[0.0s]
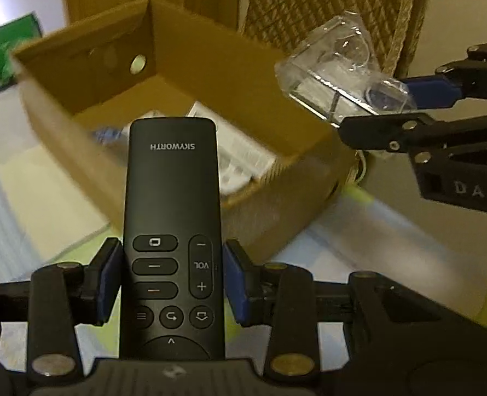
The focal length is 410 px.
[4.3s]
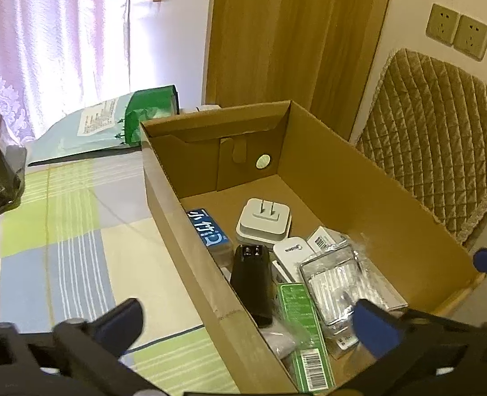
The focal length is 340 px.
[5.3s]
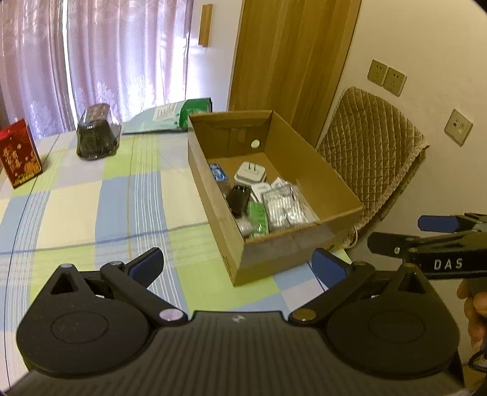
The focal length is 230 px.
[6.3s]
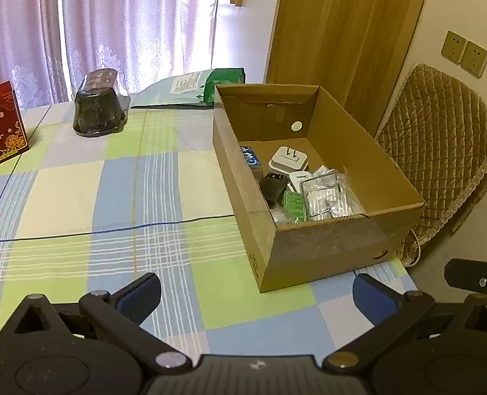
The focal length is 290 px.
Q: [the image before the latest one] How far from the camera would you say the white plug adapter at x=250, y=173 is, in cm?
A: 49.7 cm
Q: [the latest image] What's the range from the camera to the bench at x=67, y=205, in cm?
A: 42.9 cm
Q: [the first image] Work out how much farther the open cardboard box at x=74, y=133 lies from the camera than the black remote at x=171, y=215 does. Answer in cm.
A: 16.8 cm
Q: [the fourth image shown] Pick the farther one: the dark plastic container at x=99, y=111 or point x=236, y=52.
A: Point x=236, y=52
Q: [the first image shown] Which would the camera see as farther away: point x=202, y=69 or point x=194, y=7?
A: Point x=194, y=7
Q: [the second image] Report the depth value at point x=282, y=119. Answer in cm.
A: 45.8 cm
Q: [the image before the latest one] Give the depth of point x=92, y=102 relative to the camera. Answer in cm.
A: 121.1 cm
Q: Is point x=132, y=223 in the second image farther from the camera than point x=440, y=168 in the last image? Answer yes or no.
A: No
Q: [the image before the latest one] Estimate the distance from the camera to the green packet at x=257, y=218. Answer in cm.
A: 37.5 cm
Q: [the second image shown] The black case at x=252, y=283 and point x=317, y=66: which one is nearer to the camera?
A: The black case at x=252, y=283
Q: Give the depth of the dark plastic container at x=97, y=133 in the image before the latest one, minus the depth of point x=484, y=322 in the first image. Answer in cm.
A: 13.3 cm
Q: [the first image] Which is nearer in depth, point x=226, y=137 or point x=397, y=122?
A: Point x=397, y=122
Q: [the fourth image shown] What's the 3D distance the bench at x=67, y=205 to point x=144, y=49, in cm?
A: 124.7 cm
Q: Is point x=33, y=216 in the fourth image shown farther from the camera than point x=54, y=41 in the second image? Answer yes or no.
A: No
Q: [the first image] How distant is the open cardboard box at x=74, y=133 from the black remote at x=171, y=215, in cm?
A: 21.3 cm
